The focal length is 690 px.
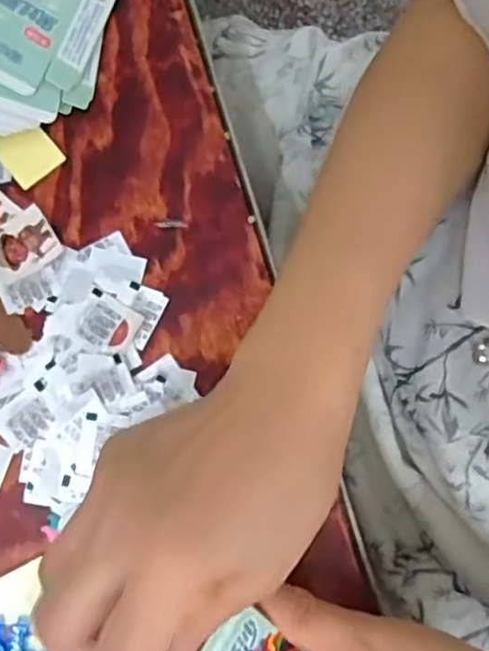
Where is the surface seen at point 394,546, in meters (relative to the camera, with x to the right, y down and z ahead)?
(0.092, 0.136, 0.449)

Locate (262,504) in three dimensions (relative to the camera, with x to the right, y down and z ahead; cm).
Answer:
(0.6, 6.1, 24.7)

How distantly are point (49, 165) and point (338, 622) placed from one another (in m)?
0.277

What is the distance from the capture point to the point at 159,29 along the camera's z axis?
40.3cm

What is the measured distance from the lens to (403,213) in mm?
308

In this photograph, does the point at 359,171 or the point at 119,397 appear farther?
the point at 119,397

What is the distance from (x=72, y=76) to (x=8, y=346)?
160 mm

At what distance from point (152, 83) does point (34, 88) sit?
0.071 metres

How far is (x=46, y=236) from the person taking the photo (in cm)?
37.6

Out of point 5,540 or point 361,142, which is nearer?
point 361,142

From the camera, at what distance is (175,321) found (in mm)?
378

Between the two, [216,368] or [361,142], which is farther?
[216,368]

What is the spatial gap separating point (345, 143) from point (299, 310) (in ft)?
0.265

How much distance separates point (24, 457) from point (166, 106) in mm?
213

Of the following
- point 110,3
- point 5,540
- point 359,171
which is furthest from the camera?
point 110,3

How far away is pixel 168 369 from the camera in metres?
0.373

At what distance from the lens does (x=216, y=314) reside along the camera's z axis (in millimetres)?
380

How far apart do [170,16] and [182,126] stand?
0.249 ft

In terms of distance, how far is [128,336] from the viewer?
0.372m

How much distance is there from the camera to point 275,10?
3.624ft

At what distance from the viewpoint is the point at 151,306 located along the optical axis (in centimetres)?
37.6

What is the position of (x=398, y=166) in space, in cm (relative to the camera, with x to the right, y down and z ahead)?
(6.9, -7.2, 30.8)

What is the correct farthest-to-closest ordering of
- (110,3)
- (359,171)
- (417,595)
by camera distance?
(417,595), (110,3), (359,171)
